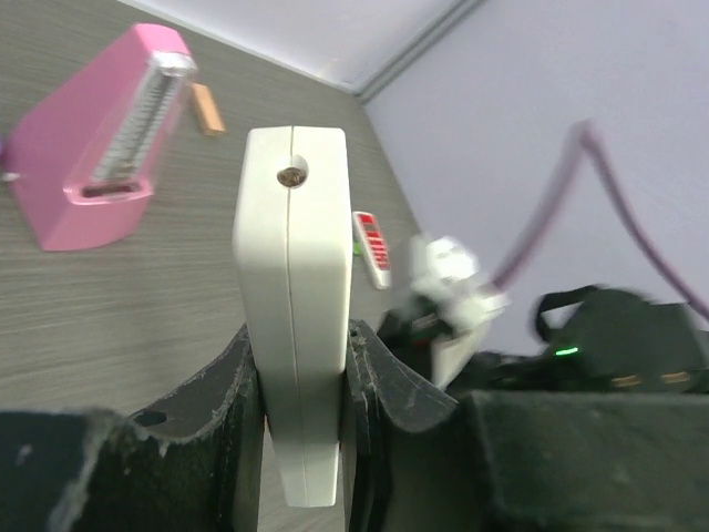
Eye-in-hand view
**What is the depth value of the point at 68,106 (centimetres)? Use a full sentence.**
The distance between the lens and the point at 68,106 is 34.1 centimetres.

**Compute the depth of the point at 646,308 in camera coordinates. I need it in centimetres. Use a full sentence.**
The estimated depth of the point at 646,308 from the camera is 24.0 centimetres.

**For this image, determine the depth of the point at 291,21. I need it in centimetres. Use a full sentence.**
The point at 291,21 has a depth from the camera of 80.5 centimetres.

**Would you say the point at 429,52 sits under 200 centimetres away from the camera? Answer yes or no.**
Yes.

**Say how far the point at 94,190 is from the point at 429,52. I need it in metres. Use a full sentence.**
Going straight from the point at 94,190 to the point at 429,52 covers 0.795 metres.

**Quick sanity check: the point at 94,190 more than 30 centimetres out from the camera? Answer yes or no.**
Yes.

